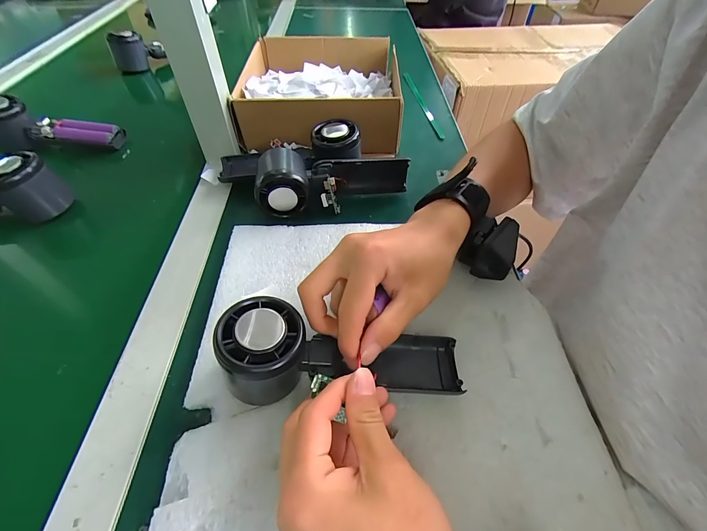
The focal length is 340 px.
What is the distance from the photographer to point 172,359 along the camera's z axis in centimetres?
26.6

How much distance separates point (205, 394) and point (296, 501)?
0.12 meters

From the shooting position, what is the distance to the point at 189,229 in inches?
13.91

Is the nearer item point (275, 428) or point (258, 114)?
point (275, 428)

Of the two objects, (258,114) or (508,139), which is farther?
(258,114)

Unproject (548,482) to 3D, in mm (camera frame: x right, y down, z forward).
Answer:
(119, 132, 207)

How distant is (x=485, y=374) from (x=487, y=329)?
0.04 meters

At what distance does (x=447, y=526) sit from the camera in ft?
0.48

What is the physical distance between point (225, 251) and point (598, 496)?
330 millimetres

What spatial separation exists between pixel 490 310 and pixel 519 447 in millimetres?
104

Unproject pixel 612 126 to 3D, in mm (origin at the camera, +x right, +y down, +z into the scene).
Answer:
(202, -109, 265)

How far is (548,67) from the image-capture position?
3.110ft

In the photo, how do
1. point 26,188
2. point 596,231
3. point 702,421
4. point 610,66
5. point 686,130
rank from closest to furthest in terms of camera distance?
point 702,421, point 686,130, point 610,66, point 596,231, point 26,188

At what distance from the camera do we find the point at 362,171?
362mm

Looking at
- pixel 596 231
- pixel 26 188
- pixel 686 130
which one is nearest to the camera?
pixel 686 130

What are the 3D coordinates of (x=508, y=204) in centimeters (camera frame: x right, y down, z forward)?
(16.0, -6.4, 35.0)

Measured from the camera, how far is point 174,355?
0.27 metres

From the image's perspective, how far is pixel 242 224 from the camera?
0.34 metres

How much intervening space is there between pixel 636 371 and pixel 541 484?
0.09 meters

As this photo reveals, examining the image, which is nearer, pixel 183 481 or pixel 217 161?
pixel 183 481

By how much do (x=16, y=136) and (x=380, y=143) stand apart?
47.3 centimetres

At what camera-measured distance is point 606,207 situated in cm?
28.6

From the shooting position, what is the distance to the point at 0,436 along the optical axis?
0.38 meters
